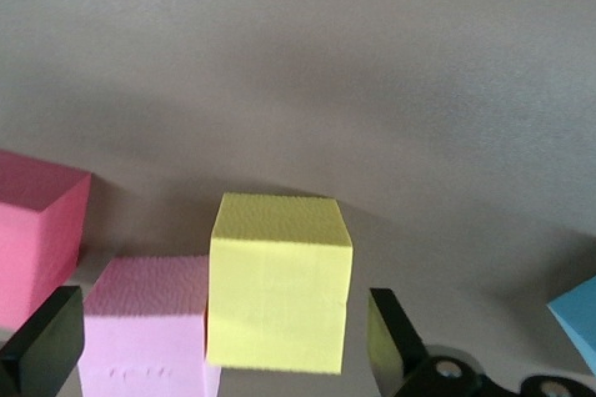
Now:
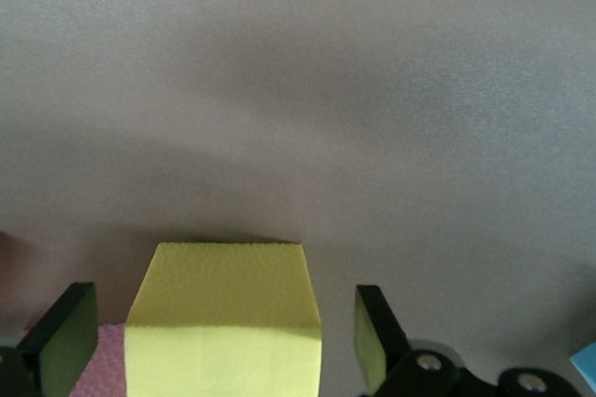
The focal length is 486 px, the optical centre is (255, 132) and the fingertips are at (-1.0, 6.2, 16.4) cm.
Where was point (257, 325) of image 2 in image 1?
[306, 243]
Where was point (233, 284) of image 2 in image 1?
[285, 219]
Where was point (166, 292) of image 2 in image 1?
[236, 222]
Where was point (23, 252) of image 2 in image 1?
[117, 196]
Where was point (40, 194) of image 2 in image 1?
[134, 150]
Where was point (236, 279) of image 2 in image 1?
[287, 217]
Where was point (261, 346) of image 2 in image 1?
[308, 260]
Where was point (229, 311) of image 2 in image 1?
[284, 234]
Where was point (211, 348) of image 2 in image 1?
[272, 259]
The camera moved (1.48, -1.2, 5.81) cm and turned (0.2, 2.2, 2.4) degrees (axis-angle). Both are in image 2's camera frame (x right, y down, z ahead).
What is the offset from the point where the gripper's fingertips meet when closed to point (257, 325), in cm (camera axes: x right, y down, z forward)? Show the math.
In image 1: (306, 243)
Lens distortion: small
Without the rotation = (306, 243) rotated by (-0.2, -2.2, -2.4) degrees = (292, 243)
Disparity in y = 243 - 325 = -82 px
Pixels from centre = 243 - 132 = 111 px
Depth = (focal length * move down - pixels from centre * move ahead) / disparity = (486 * (-1.2) - 111 * 5.81) / (-82) = (-583.2 - 644.91) / (-82) = -1228.11 / (-82) = 15.0 cm
Right of the camera = (x - centre x) * depth / focal length = (257 - 255) * 15.0 / 486 = 0.1 cm
Down from the camera = (y - centre y) * depth / focal length = (325 - 132) * 15.0 / 486 = 6.0 cm
Offset = (right, down, depth) - fingertips = (0.1, 6.0, 15.0) - (-1.0, 6.2, 16.4) = (1.1, -0.2, -1.4) cm
Would closing now pinch that exact spot? yes
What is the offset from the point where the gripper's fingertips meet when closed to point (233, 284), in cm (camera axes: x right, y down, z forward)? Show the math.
In image 1: (285, 219)
Lens distortion: small
Without the rotation = (285, 219) rotated by (-0.2, -2.2, -2.4) degrees = (270, 220)
Disparity in y = 220 - 284 = -64 px
Pixels from centre = 220 - 132 = 88 px
Depth = (focal length * move down - pixels from centre * move ahead) / disparity = (486 * (-1.2) - 88 * 5.81) / (-64) = (-583.2 - 511.28) / (-64) = -1094.48 / (-64) = 17.1 cm
Right of the camera = (x - centre x) * depth / focal length = (233 - 255) * 17.1 / 486 = -0.8 cm
Down from the camera = (y - centre y) * depth / focal length = (284 - 132) * 17.1 / 486 = 5.3 cm
Offset = (right, down, depth) - fingertips = (-0.8, 5.3, 17.1) - (-1.0, 6.2, 16.4) = (0.2, -0.9, 0.7) cm
Would closing now pinch that exact spot? maybe
